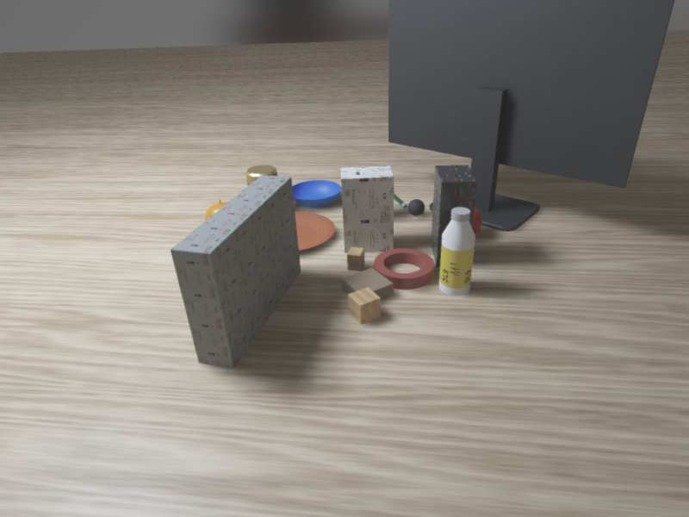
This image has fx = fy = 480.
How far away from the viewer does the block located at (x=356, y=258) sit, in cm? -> 90.6 cm
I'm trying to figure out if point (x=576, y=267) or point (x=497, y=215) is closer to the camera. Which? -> point (x=576, y=267)
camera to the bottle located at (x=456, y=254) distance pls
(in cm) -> 79.3 cm
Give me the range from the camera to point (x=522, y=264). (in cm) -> 91.4 cm
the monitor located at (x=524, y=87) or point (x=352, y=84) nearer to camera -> the monitor located at (x=524, y=87)
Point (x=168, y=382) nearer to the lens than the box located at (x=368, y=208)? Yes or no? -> yes
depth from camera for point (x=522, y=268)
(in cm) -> 90.3 cm
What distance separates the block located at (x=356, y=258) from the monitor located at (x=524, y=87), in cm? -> 49.3 cm
